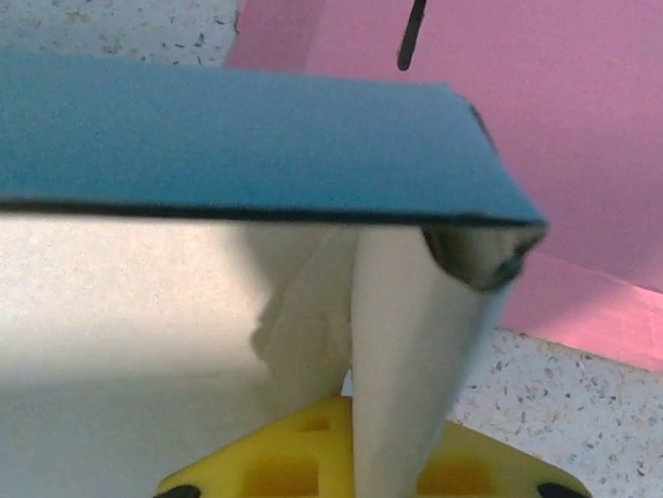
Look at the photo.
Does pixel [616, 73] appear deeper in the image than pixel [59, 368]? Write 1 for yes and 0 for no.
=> 1
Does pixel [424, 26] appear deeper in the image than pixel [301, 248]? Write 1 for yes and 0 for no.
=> 1
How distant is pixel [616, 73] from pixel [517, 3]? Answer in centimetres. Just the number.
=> 4.6
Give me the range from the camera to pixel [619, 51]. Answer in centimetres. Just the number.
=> 18.9
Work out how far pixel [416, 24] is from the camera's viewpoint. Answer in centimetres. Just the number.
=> 17.2
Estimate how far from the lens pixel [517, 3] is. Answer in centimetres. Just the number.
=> 18.2
